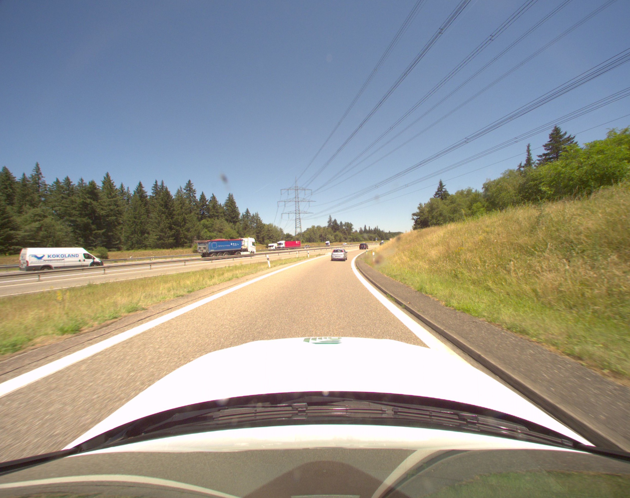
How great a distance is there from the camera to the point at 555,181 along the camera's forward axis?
1384cm

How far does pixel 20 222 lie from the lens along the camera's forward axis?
6876 centimetres

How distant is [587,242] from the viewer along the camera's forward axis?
21.7ft

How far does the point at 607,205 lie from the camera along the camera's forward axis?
7182mm

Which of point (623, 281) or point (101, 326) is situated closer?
point (623, 281)

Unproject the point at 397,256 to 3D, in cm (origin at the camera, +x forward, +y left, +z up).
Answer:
(1848, -609, -73)

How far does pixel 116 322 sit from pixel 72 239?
108182 millimetres

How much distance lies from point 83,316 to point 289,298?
16.2 ft

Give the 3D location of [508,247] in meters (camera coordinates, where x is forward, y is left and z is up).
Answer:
(9.49, -7.63, 0.00)

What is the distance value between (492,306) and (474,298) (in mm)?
893

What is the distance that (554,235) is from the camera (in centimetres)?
804

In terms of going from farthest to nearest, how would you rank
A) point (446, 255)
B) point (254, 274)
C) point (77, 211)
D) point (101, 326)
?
point (77, 211), point (254, 274), point (446, 255), point (101, 326)

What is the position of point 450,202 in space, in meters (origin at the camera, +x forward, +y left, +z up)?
(71.19, -39.74, 13.43)

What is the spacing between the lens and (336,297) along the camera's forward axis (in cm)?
758

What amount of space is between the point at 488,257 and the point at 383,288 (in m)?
4.41

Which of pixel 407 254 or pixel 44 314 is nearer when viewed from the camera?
pixel 44 314

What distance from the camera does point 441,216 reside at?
6864 cm

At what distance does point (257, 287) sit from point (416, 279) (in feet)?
21.0

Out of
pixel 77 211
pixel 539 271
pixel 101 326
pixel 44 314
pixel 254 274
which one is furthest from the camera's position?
pixel 77 211

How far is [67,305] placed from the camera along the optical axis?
5824mm

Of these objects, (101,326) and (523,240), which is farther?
(523,240)

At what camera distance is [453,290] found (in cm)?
684

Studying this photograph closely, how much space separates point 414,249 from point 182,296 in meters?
18.3
